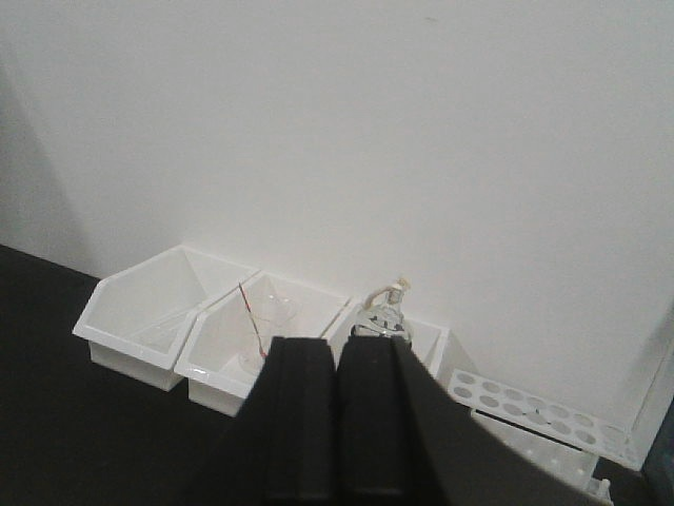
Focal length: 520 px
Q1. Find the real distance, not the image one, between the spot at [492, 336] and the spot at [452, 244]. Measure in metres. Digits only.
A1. 0.149

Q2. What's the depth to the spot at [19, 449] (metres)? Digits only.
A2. 0.575

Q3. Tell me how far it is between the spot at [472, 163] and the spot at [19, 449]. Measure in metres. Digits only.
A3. 0.640

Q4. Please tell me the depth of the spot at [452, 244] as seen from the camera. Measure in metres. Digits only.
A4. 0.743

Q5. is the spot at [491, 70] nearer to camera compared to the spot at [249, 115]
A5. Yes.

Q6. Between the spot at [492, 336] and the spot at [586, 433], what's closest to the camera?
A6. spot at [586, 433]

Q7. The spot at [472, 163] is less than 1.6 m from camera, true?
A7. Yes.

